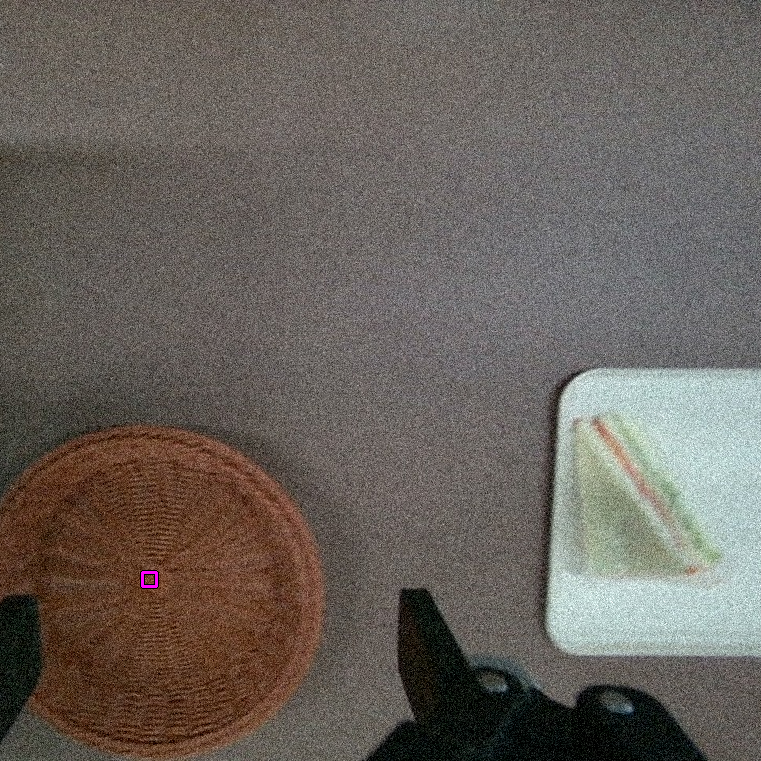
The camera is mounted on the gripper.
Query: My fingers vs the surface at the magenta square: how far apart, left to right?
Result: That's 5.0 inches to the left.
